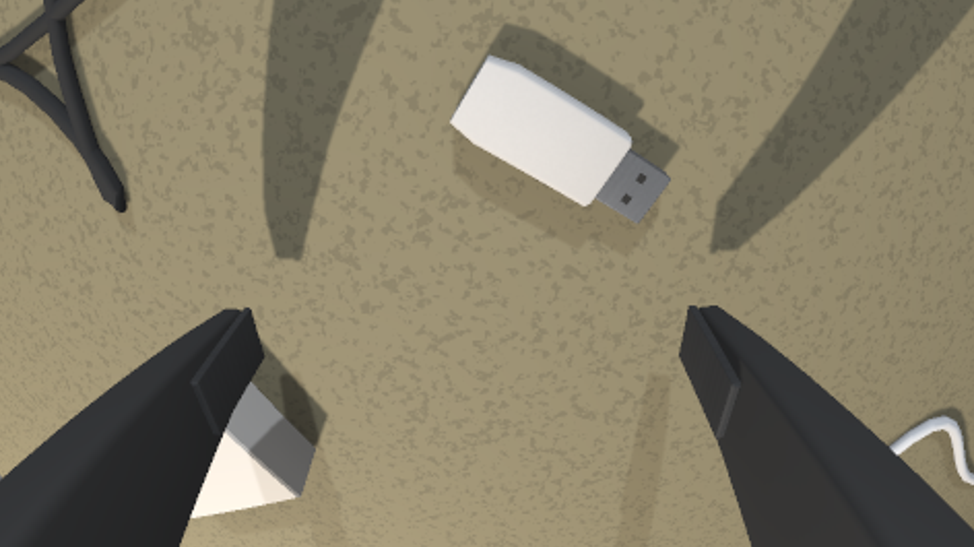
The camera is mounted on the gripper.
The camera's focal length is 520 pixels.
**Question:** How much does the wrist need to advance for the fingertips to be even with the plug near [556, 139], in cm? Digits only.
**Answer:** 0.8

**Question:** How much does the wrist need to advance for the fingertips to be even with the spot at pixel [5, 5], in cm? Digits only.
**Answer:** 1.2

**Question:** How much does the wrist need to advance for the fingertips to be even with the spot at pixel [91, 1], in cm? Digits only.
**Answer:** 1.2

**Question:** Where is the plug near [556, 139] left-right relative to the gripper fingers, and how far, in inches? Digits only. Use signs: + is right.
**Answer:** 0.7

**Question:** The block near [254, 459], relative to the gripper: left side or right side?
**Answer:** left

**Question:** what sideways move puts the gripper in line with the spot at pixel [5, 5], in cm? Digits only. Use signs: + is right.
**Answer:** -12.3

